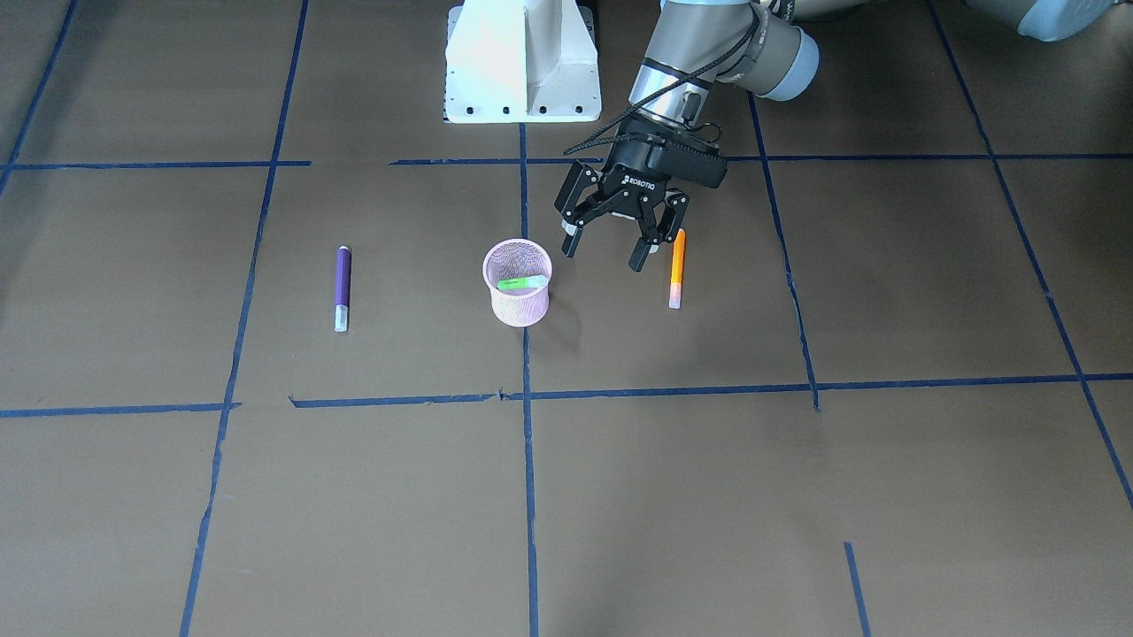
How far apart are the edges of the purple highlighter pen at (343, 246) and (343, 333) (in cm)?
13.4
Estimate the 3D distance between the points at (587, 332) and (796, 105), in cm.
57.2
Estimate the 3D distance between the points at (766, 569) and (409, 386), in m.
0.518
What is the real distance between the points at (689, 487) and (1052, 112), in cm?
97.4
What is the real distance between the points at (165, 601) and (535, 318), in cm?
56.0
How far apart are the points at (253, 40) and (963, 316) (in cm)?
125.6
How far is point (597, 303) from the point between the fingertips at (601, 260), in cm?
18.2
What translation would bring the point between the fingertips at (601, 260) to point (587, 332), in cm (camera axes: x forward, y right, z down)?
16.4, -1.2, 8.6
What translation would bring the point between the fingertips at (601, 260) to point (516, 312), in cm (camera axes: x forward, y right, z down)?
13.7, -11.1, 5.9
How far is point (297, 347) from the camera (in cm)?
84.8
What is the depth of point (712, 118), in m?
1.058
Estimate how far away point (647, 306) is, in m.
0.897
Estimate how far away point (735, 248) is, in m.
0.952
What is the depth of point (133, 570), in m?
0.726
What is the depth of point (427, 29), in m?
1.110
